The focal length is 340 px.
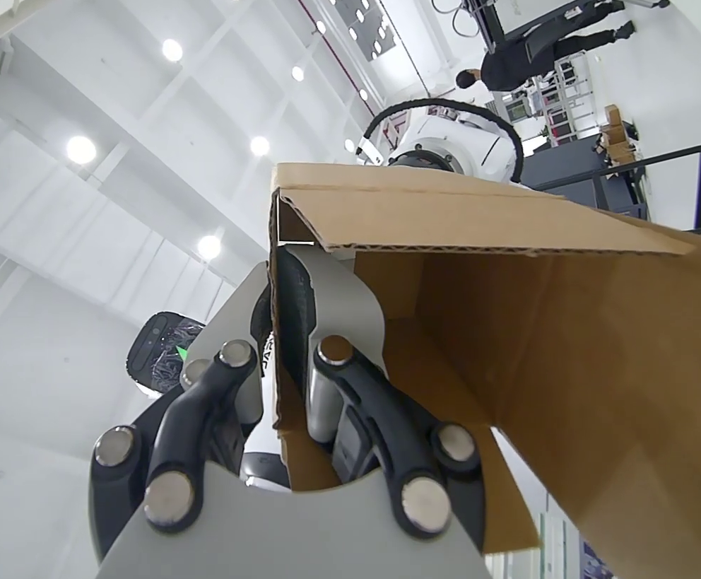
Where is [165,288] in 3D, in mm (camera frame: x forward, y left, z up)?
(3212, 1882, 1)

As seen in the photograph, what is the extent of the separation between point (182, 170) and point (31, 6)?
2.235 meters

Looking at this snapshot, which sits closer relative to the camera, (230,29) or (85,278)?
(85,278)

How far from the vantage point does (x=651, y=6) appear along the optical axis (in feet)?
7.253

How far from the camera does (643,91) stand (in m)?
2.907

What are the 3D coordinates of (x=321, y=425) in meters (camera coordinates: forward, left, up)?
(0.091, 0.008, -0.036)

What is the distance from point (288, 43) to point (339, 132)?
5.458 ft

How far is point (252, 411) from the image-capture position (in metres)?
0.089

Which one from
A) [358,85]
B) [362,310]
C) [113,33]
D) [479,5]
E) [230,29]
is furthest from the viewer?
[358,85]

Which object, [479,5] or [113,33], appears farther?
[113,33]

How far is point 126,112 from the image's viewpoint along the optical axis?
10.453ft

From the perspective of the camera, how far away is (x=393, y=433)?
0.073m

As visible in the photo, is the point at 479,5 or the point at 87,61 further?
the point at 87,61

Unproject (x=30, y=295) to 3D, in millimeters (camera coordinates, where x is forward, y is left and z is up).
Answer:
(2570, 2790, -73)

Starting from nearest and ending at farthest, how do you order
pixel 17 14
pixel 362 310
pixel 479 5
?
pixel 362 310, pixel 479 5, pixel 17 14

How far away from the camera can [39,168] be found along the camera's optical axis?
8.536 feet

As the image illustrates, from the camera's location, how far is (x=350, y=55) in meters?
5.994

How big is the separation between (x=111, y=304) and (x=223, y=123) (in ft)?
8.968

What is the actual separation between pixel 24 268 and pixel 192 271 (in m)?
1.450

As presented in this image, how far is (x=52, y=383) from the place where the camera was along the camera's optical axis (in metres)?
2.608

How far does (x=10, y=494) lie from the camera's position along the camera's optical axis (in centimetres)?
231.1

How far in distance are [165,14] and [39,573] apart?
6109 millimetres

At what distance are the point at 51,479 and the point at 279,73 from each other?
19.067 ft
